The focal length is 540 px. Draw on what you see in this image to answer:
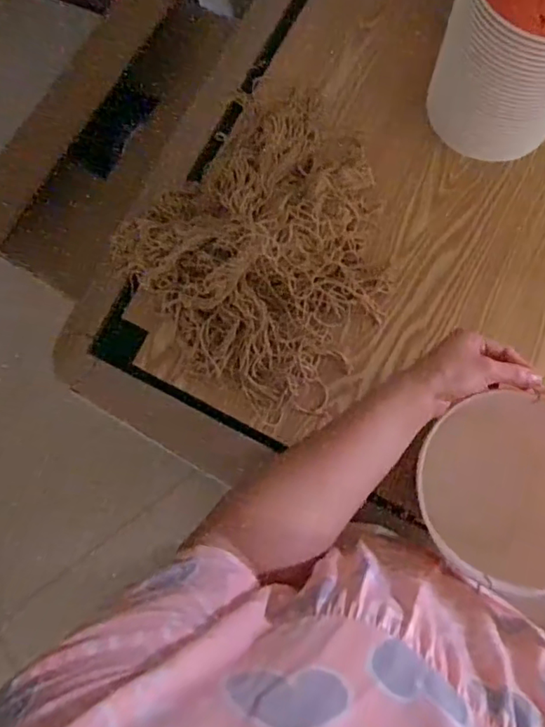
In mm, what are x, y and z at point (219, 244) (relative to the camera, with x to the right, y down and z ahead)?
(-59, -140, 599)

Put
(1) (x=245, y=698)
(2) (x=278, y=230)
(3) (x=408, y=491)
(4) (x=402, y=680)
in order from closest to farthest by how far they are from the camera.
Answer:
1. (1) (x=245, y=698)
2. (4) (x=402, y=680)
3. (3) (x=408, y=491)
4. (2) (x=278, y=230)

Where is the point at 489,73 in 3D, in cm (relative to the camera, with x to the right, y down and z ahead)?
(25.6, -34.4, 57.4)

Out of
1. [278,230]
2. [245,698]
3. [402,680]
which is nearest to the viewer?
[245,698]

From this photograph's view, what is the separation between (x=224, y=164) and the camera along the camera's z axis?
63.4cm

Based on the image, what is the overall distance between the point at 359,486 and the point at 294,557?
7.3 centimetres

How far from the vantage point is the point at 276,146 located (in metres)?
0.640

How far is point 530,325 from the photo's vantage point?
62.5 centimetres

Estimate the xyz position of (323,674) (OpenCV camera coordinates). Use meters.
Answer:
(0.027, 0.148, 0.304)

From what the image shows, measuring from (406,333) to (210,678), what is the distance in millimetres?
436

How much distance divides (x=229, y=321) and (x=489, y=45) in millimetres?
434

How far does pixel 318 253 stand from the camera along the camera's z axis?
61.3 cm

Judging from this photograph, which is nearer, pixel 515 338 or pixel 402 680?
pixel 402 680

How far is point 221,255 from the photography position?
1.969ft

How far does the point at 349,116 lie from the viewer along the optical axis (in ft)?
2.142

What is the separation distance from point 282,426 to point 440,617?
278mm

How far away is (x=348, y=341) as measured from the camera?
634 mm

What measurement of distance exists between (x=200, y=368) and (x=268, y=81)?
39.7cm

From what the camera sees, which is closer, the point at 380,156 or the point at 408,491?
the point at 408,491

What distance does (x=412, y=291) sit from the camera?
2.094 feet

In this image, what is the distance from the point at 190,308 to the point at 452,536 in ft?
1.195

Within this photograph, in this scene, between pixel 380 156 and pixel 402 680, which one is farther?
pixel 380 156

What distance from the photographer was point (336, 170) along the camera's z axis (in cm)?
63.1
